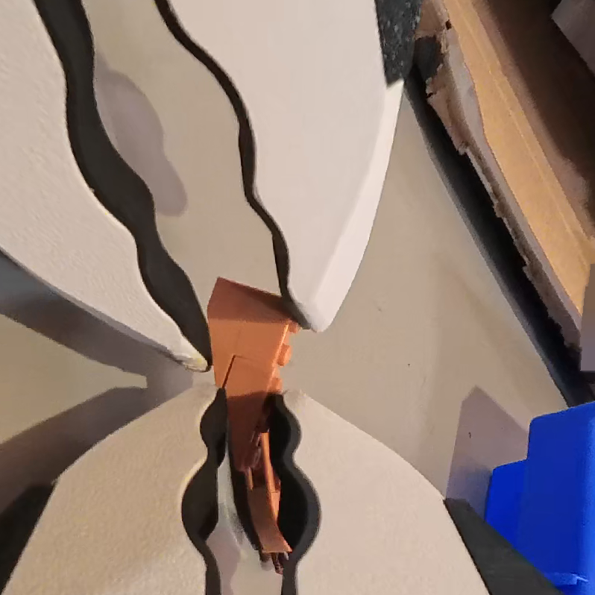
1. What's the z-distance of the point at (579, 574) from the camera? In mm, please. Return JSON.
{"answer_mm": 173}
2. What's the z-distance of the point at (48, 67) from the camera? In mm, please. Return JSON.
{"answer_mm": 90}
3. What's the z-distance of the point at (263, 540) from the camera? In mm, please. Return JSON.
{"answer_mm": 150}
